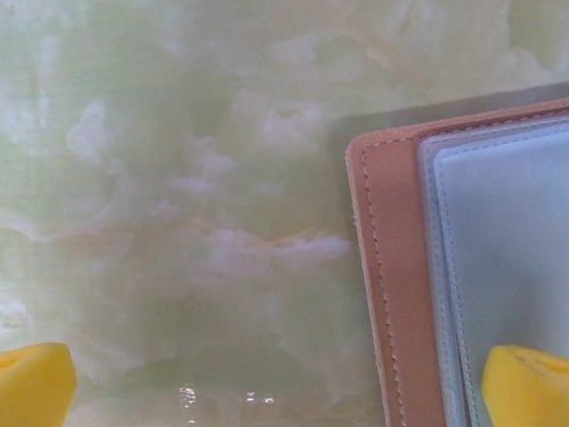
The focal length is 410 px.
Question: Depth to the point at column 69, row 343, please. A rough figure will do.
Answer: approx. 11 cm

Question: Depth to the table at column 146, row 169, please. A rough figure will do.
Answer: approx. 10 cm

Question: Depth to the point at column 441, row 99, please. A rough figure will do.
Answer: approx. 10 cm

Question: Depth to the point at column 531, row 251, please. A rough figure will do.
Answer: approx. 9 cm

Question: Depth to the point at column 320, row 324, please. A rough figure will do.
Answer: approx. 10 cm

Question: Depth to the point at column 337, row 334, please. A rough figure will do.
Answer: approx. 10 cm

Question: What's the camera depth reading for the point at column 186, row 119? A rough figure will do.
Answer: approx. 10 cm

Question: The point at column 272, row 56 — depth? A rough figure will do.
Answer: approx. 10 cm

